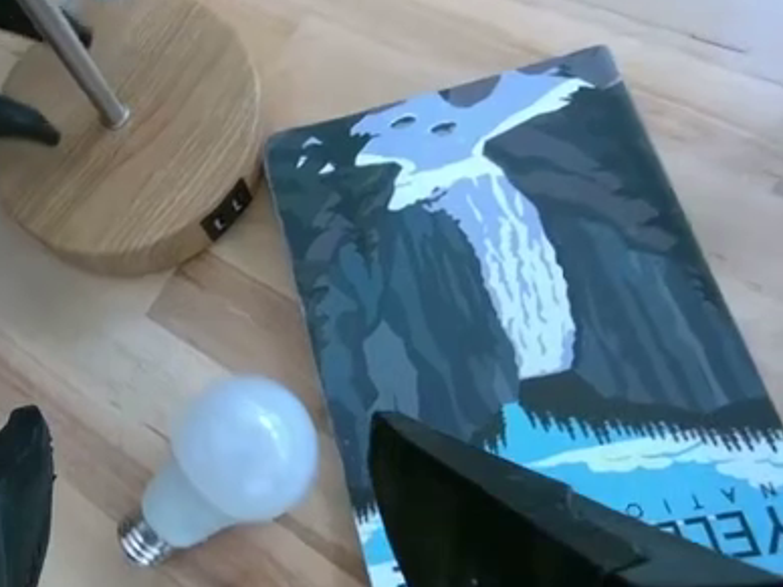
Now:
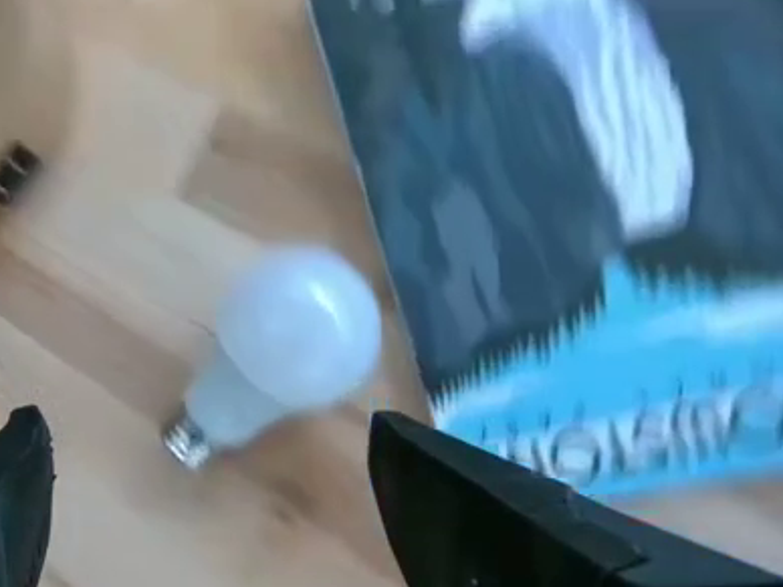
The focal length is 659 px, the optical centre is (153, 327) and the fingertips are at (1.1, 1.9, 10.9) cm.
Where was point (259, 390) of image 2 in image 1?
[208, 501]
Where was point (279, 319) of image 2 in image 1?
[225, 435]
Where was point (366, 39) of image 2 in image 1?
[314, 203]
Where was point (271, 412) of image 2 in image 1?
[218, 522]
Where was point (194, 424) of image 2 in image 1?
[149, 526]
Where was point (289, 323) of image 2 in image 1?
[238, 441]
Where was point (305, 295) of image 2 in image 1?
[248, 416]
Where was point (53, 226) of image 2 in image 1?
[34, 337]
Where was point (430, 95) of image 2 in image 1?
[364, 252]
